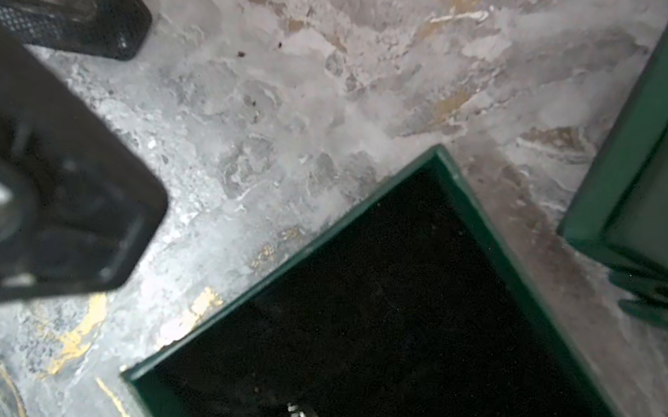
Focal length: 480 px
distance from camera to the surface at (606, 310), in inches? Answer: Maybe 4.9 inches.
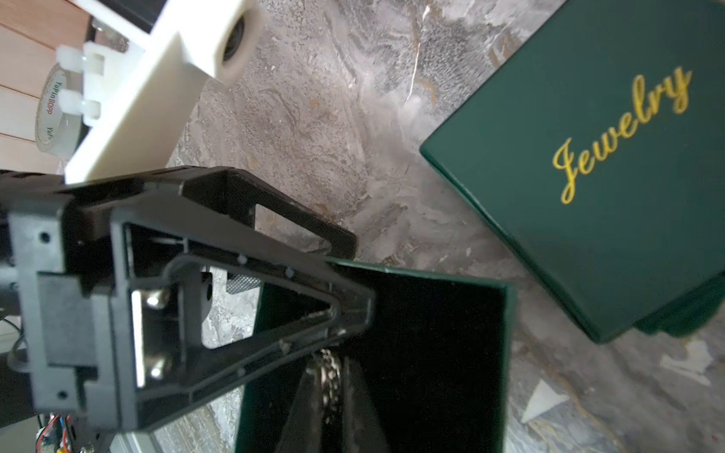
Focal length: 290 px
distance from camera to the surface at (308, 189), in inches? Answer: Maybe 7.2 inches.
